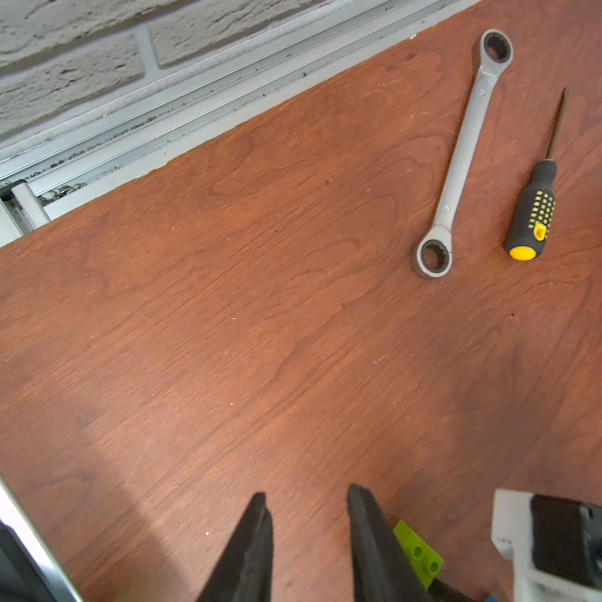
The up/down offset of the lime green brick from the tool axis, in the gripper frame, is 17 cm down.
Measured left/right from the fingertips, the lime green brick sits 8 cm right.
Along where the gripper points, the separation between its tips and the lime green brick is 8 cm.
